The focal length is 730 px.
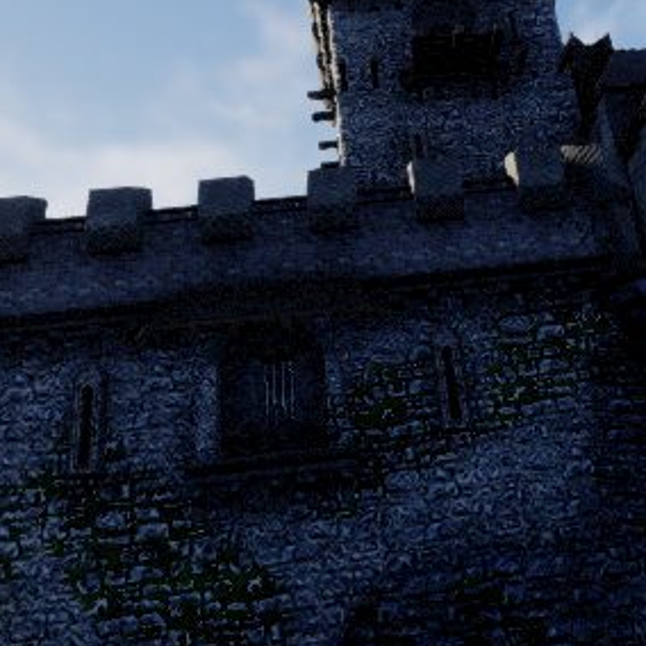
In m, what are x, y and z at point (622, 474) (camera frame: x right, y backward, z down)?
(7.55, -17.92, 3.75)

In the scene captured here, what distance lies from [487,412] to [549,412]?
1.61 m

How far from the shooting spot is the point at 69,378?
20405mm

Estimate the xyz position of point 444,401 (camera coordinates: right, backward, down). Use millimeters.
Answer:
(3242, -19000, 1966)

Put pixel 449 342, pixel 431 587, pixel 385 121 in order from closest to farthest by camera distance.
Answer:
pixel 431 587 → pixel 449 342 → pixel 385 121

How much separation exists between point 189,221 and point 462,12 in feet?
55.4

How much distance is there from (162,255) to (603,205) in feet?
41.1

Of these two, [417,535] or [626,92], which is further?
[626,92]

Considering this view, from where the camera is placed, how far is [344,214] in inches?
795

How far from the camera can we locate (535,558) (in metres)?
17.5

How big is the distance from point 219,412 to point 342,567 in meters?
4.97

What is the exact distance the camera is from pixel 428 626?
17266 mm

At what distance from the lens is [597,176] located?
1990 centimetres

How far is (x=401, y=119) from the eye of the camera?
1114 inches

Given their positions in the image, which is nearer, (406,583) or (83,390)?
(406,583)

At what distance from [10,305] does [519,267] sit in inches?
539

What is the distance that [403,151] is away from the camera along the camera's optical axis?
1096 inches

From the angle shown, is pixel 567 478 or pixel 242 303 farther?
pixel 242 303

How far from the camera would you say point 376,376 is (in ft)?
64.1

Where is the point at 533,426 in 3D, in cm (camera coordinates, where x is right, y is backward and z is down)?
(551, -1869, 262)

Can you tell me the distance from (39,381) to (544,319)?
44.0 feet

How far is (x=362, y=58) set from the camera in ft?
96.4

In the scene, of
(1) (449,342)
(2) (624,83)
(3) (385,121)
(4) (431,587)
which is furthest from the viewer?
(3) (385,121)
